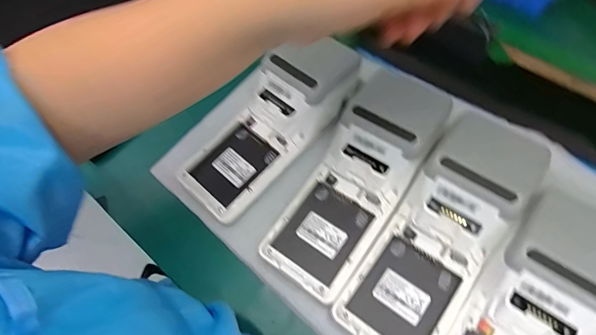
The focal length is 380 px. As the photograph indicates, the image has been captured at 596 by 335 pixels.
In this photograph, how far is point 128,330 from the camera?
20.6 centimetres

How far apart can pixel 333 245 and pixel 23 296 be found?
0.721 feet

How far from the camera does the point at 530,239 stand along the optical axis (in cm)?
26.0

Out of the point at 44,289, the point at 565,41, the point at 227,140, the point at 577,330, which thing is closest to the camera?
the point at 44,289

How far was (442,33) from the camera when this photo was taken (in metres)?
0.40

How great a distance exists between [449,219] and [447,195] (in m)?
0.02

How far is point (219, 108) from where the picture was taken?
16.32 inches

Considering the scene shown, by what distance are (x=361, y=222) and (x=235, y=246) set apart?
117 millimetres

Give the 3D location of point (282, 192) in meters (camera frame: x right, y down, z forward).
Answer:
(-0.015, 0.024, 0.364)

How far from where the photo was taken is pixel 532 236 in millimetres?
260

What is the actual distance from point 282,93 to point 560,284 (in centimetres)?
26.3

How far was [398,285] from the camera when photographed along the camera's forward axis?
308 millimetres

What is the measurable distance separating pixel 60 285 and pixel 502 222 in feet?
0.96

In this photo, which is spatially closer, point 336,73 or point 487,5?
point 487,5

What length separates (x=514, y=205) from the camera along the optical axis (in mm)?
275

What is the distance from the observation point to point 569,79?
27.1 centimetres

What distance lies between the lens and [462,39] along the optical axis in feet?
1.30

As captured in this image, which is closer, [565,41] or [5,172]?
[5,172]

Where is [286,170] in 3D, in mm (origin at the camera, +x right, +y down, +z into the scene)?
(-11, 3, 369)

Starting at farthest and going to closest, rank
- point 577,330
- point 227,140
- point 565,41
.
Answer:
point 227,140, point 565,41, point 577,330

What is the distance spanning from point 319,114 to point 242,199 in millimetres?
109

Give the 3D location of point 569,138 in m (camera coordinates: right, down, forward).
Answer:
(0.262, -0.028, 0.365)
